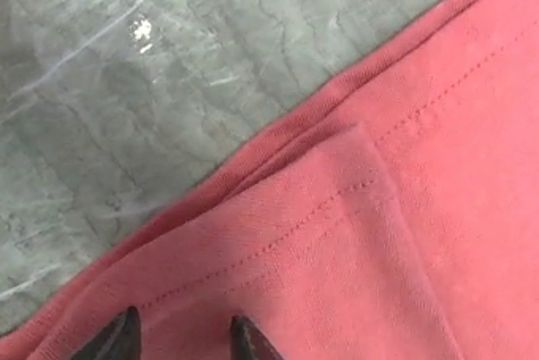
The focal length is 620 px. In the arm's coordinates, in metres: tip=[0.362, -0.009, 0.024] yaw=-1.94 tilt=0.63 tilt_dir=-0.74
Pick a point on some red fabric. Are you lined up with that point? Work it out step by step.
Red fabric: at (470, 238)
Going straight down, the gripper lands at: (176, 314)
Gap right in the image ~ 0.084 m
Gap up in the image ~ 0.014 m
Image right, in the arm's axes = (cos(yaw), sin(yaw)) = (cos(-1.94), sin(-1.94)) = (-0.361, -0.933)
Image up, in the arm's axes = (-sin(yaw), cos(yaw)) = (0.933, -0.361)
Move = gap right * image right + gap up * image up = 0.084 * (-0.361, -0.933) + 0.014 * (0.933, -0.361) = (-0.017, -0.083) m
Target = tip + move = (0.362, -0.009) + (-0.017, -0.083) = (0.345, -0.092) m
Length of the move = sqrt((-0.017)**2 + (-0.083)**2) = 0.085 m
Lined up (within 0.02 m)? 0.085 >= 0.02, so no
